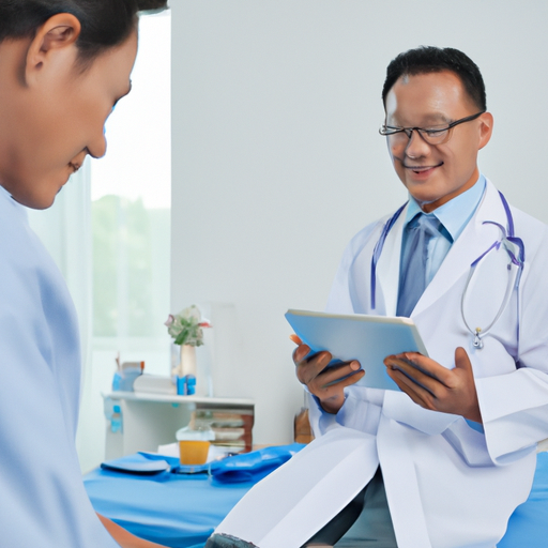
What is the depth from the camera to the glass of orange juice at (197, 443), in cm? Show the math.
Opposite edges: (175, 436), (215, 436)
Physical size parallel to the image plane ≈ 13.6 cm
Size in pixels = 215 − 175 = 40 px
Focal length ≈ 640 px
Depth = focal length × physical size ÷ size in pixels = 640 × 13.6 ÷ 40 = 217.6 cm
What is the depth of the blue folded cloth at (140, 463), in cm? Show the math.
Opposite edges: (103, 462), (169, 469)
Physical size parallel to the image plane ≈ 22.2 cm
Size in pixels = √((169 − 103)² + (469 − 462)²) = 66 px
Depth = focal length × physical size ÷ size in pixels = 640 × 22.2 ÷ 66 = 215.3 cm
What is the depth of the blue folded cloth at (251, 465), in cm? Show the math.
Opposite edges: (209, 469), (304, 446)
Physical size parallel to the image plane ≈ 31.6 cm
Size in pixels = √((304 − 209)² + (469 − 446)²) = 98 px
Depth = focal length × physical size ÷ size in pixels = 640 × 31.6 ÷ 98 = 206.4 cm
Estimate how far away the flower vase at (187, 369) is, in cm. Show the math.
Opposite edges: (186, 344), (186, 394)
Physical size parallel to the image plane ≈ 23.6 cm
Size in pixels = 394 − 344 = 50 px
Depth = focal length × physical size ÷ size in pixels = 640 × 23.6 ÷ 50 = 302.1 cm
